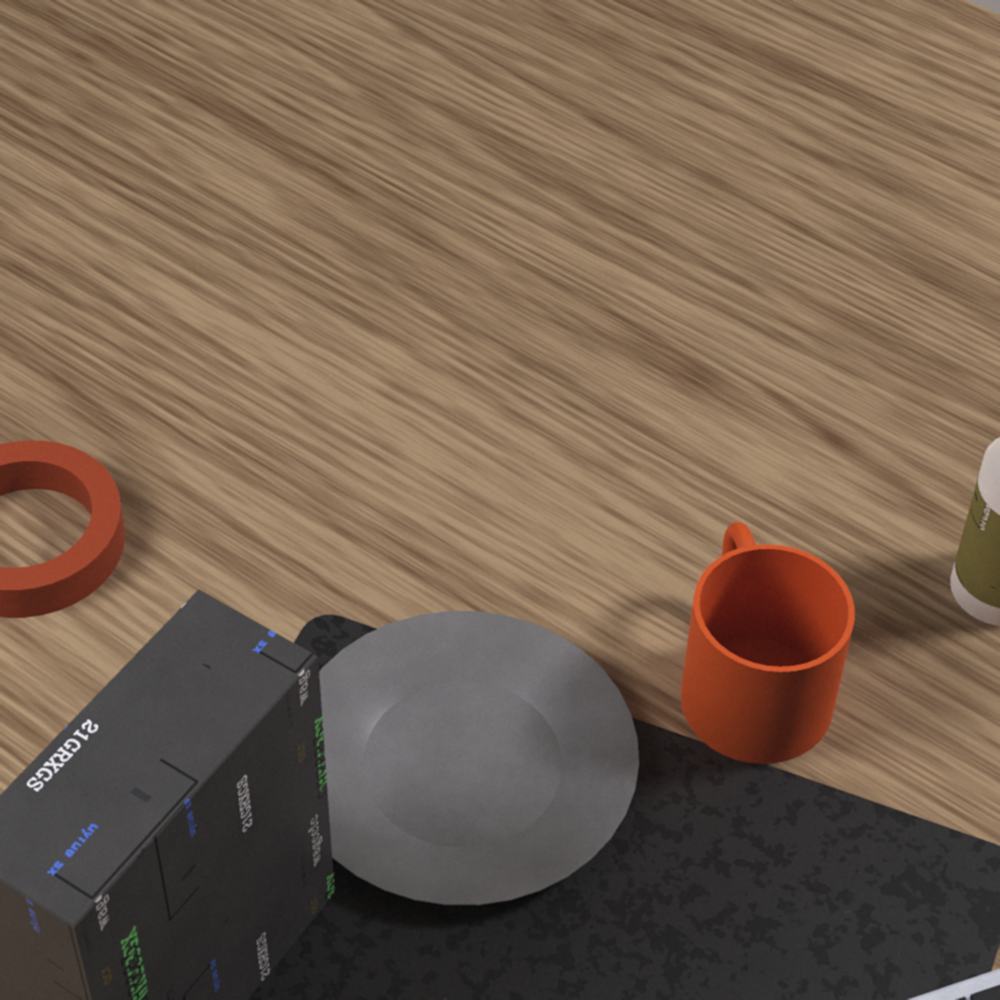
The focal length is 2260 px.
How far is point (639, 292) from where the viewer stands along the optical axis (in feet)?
4.54

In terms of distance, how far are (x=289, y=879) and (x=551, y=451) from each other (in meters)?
0.35

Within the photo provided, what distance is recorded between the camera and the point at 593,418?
4.316 ft

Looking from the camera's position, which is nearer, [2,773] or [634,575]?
[2,773]

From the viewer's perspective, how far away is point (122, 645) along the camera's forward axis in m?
1.20

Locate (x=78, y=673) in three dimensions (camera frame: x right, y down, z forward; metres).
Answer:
(-0.222, 0.091, 1.190)

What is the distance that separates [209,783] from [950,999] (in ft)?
1.24

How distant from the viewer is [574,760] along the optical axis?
45.33 inches

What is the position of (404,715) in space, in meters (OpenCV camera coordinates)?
(-0.049, 0.112, 1.171)

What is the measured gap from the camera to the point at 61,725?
3.833ft

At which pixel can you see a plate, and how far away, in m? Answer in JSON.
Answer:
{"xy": [472, 757], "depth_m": 1.155}

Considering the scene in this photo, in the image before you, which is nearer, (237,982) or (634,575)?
(237,982)

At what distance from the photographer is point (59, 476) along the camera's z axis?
1.26 meters

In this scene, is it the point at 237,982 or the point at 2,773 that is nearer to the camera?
the point at 237,982

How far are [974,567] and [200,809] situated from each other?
1.562ft

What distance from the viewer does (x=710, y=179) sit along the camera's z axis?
1.45m

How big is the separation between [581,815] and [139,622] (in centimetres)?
26.6

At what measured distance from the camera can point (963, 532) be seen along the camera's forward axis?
121.1cm
